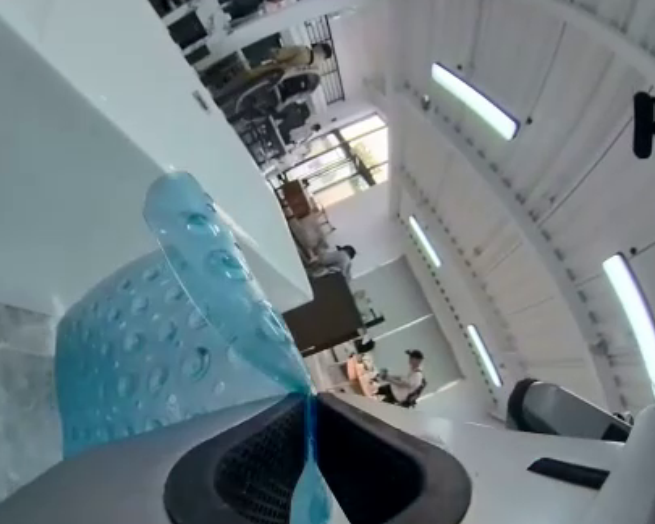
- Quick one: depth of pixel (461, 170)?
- 10.0 ft.
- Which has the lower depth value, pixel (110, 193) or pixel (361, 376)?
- Pixel (110, 193).
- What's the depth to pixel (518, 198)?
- 7.5 ft.
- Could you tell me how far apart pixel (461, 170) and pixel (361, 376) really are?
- 9.9 ft.
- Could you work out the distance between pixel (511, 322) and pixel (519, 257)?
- 3.8 ft.
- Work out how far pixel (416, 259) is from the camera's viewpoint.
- 18.1 ft.
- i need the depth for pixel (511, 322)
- 10.3 ft.
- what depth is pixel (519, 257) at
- 8.5 ft.
